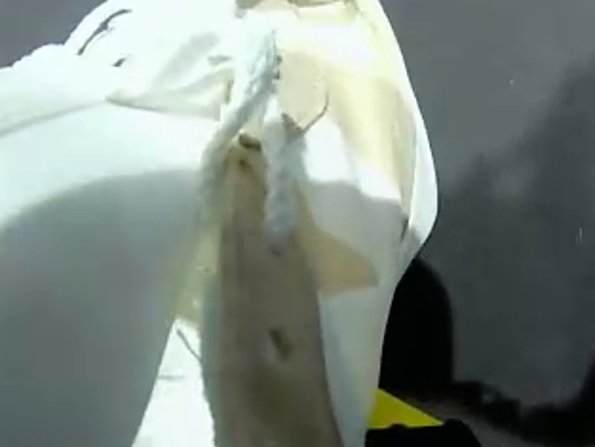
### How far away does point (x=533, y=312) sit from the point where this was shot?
approximately 15.5 centimetres

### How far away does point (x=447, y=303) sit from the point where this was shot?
approximately 16.2 centimetres

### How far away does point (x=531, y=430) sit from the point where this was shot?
approximately 14.7 centimetres

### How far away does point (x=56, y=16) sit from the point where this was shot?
approximately 22.1 centimetres

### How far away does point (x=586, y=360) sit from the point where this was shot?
approximately 14.7 centimetres

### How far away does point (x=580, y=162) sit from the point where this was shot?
approximately 15.9 centimetres

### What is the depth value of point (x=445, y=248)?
approximately 16.5 centimetres

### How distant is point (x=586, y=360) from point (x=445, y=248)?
approximately 9.2 centimetres

